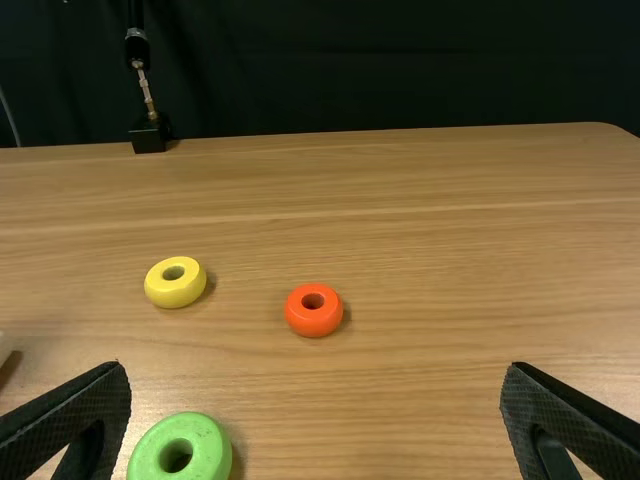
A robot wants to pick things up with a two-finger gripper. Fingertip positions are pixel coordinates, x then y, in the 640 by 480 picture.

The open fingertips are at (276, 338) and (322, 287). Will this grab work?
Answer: Yes

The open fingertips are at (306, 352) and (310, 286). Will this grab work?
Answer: Yes

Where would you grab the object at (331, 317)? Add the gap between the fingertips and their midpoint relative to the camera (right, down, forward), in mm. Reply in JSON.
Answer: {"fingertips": [[271, 319], [357, 315]], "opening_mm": 65, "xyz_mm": [1, 57, 294]}

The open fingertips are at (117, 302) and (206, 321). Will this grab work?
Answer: No

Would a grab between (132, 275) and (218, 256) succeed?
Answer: No

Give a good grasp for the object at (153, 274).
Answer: [[135, 303], [219, 275]]

